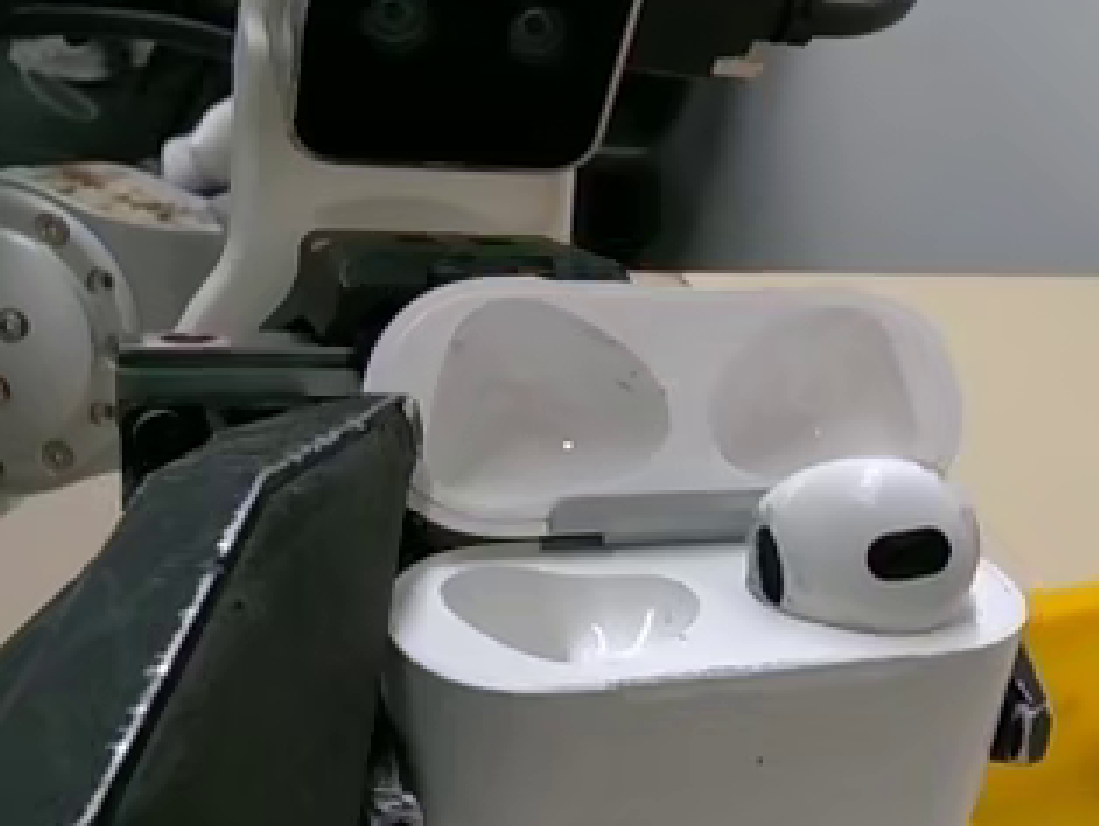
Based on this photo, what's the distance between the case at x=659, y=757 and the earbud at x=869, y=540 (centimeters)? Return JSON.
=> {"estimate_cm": 2.3}
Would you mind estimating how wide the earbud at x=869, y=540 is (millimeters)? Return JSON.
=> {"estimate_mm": 19}
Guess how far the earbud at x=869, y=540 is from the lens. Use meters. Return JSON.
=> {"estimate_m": 0.108}
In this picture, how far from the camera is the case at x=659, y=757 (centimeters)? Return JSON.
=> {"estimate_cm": 10.4}
